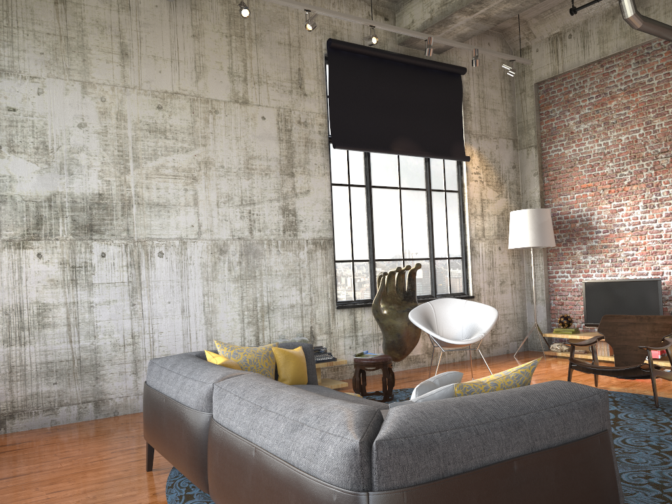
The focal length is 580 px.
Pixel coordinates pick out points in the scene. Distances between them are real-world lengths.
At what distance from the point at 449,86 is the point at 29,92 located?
18.9 ft

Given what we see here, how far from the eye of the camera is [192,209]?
21.8ft

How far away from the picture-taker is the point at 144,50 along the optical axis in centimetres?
642

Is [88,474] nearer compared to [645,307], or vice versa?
[88,474]

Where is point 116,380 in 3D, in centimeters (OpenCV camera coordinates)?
(-231, 115, 613)

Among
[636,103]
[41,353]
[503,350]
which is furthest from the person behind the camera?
[503,350]

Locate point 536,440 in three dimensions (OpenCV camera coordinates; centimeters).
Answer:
(74, 62, 214)

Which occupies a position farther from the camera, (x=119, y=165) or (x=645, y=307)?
(x=645, y=307)

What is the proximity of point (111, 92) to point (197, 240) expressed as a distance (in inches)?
71.5

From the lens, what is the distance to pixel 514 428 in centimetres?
212

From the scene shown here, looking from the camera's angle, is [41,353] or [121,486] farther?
[41,353]

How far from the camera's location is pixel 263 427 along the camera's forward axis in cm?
239

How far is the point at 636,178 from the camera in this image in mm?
8150

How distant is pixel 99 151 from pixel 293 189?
2322 mm

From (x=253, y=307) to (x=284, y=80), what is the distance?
9.50 feet

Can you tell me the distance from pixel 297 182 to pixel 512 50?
16.0ft

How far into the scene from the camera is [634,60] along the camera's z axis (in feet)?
26.6

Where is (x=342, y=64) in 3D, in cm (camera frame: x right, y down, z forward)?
(8, -277, 781)

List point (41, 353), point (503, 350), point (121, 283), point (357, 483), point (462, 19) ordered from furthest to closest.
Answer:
1. point (503, 350)
2. point (462, 19)
3. point (121, 283)
4. point (41, 353)
5. point (357, 483)

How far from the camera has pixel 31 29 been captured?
5824 mm

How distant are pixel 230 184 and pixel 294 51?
2002mm

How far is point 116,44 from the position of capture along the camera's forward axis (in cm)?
627

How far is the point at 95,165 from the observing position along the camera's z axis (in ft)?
20.0
